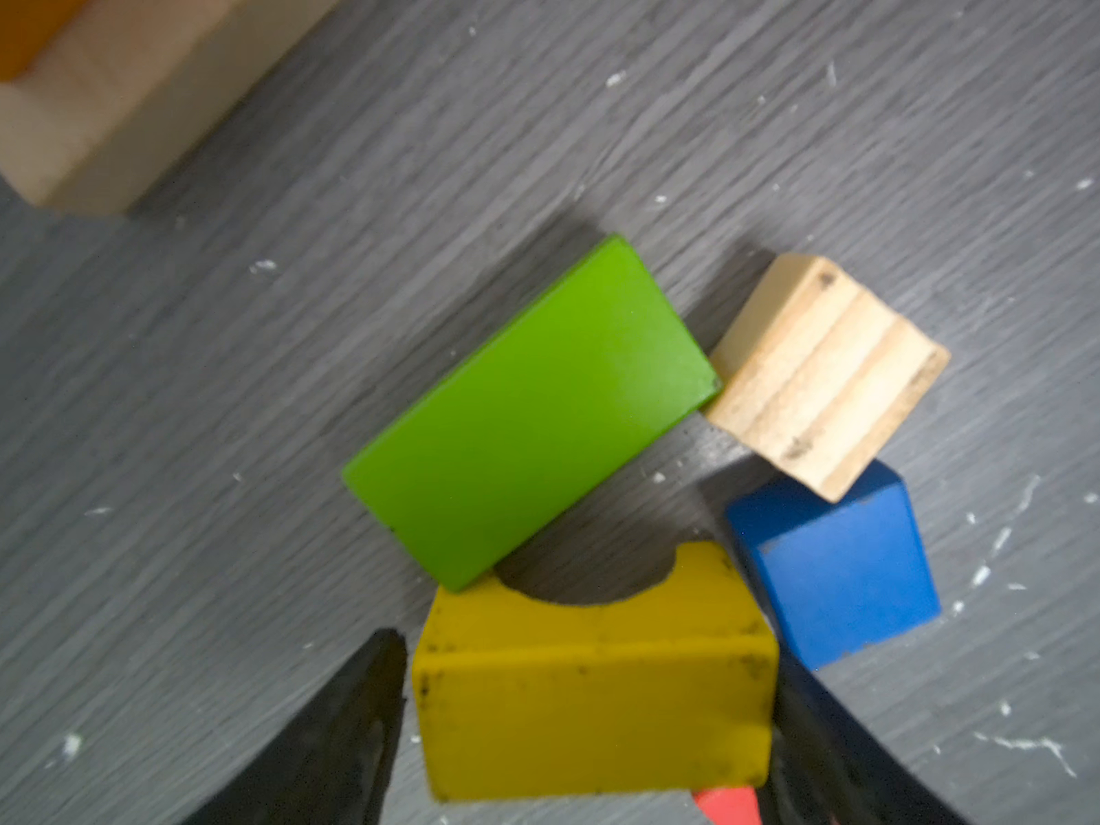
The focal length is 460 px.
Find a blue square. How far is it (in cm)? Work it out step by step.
Position in the image: (840, 557)
Endpoints: (767, 589), (915, 523)
Apparent size = √((915 − 767)² + (589 − 523)²) = 162 px
Actual size ≈ 2.8 cm
Distance from the camera = focal length × actual size / apparent size = 460 × 2.8 / 162 = 8.0 cm
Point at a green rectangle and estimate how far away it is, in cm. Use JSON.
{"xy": [592, 373], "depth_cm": 7.5}
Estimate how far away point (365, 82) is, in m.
0.077
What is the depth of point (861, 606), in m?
0.087
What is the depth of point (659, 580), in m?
0.102
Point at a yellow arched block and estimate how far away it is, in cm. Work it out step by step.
Position in the image: (615, 697)
Endpoints: (412, 680), (777, 661)
Apparent size = √((777 − 412)² + (680 − 661)²) = 365 px
Actual size ≈ 5.8 cm
Distance from the camera = focal length × actual size / apparent size = 460 × 5.8 / 365 = 7.3 cm
